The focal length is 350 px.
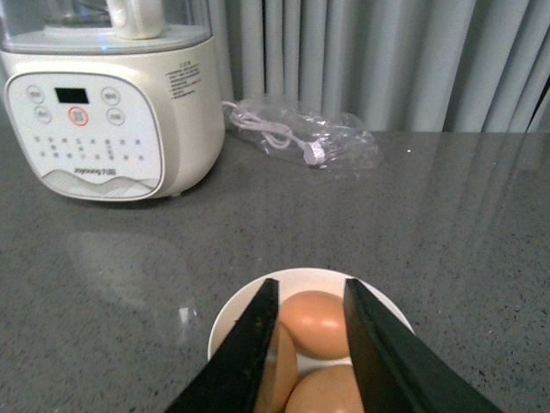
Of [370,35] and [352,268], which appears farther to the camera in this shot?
[370,35]

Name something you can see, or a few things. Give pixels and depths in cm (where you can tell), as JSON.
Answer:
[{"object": "round white bowl", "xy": [225, 332]}, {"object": "smooth orange-brown egg", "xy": [315, 323], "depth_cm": 21.1}]

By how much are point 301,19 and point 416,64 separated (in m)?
0.212

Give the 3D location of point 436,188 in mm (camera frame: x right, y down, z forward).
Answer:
(207, -23, 440)

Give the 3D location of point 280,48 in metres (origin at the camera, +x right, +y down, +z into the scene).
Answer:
(0.008, -0.251, 0.548)

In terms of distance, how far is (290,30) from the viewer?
53.0 centimetres

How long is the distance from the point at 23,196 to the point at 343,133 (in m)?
0.418

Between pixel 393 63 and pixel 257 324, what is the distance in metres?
0.581

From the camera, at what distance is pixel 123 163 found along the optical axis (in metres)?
0.347

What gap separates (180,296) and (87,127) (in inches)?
7.35

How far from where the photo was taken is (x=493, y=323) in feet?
0.845

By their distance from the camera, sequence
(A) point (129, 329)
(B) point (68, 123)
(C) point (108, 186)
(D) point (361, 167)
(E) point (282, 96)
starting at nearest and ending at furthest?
(A) point (129, 329)
(B) point (68, 123)
(C) point (108, 186)
(D) point (361, 167)
(E) point (282, 96)

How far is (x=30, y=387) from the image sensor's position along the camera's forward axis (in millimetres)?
218

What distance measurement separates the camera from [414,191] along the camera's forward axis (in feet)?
1.415

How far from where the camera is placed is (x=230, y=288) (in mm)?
292

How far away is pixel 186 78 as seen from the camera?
34.4 centimetres

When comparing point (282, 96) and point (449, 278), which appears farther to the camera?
point (282, 96)

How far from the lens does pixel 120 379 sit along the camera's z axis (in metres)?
0.222
